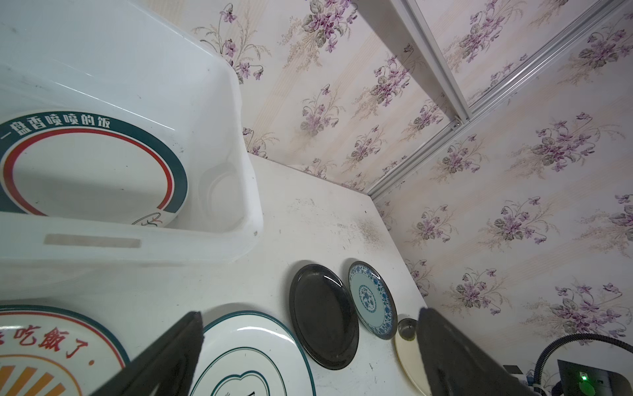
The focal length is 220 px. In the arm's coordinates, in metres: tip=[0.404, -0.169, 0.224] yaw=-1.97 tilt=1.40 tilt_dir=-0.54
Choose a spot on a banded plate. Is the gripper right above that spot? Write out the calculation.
Banded plate: pixel (89, 167)
Going straight down, the gripper lands: below the image
Offset right in the image ≈ -0.179 m
Offset up in the image ≈ 0.186 m
Image right, in the arm's axes = (cos(yaw), sin(yaw)) = (cos(-1.97), sin(-1.97)) = (-0.389, -0.921)
Image up, in the arm's axes = (-sin(yaw), cos(yaw)) = (0.921, -0.389)
Move = offset right * image right + offset up * image up = -0.179 * (-0.389, -0.921) + 0.186 * (0.921, -0.389) = (0.241, 0.093) m
Target = tip + move = (0.404, -0.169) + (0.241, 0.093) = (0.645, -0.076) m
Length of the move = sqrt(0.241^2 + 0.093^2) = 0.258 m
Lined up (within 0.02 m)? 0.258 >= 0.02, so no
